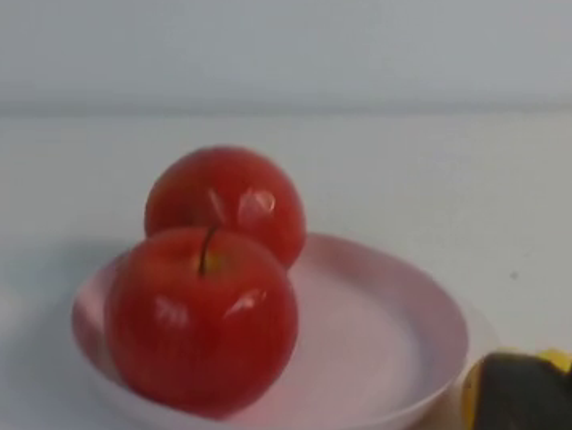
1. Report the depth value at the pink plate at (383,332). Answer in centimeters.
The depth is 46.7 centimeters.
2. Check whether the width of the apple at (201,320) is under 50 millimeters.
no
